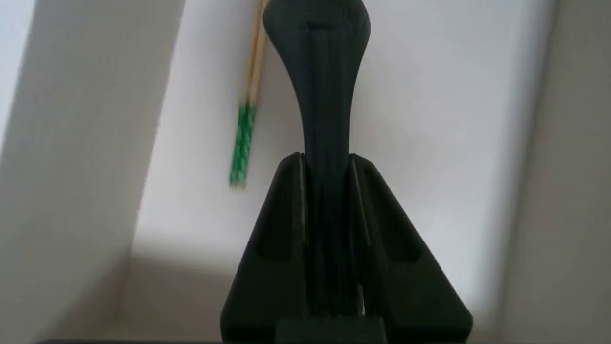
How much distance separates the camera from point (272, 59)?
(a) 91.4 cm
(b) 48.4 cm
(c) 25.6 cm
c
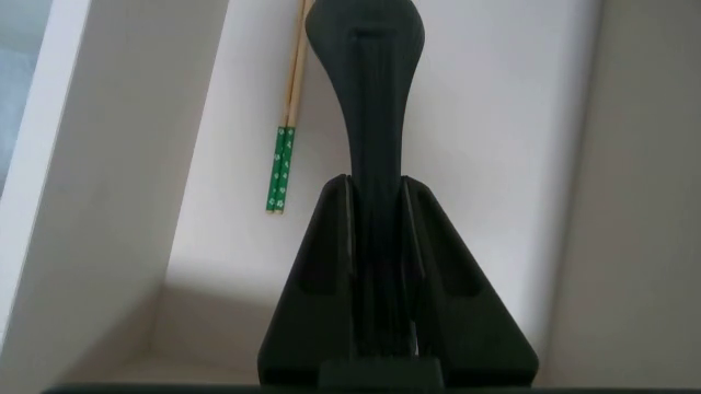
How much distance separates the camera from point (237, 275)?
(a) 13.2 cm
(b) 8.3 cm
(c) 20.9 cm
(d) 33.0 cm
d
